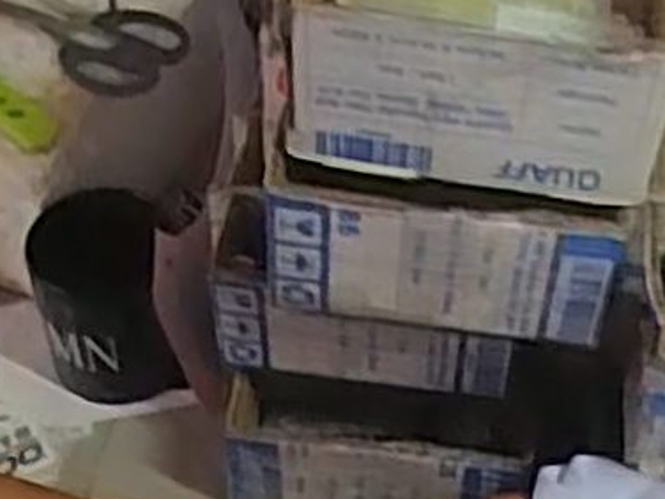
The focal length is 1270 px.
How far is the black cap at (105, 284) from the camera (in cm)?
72.3
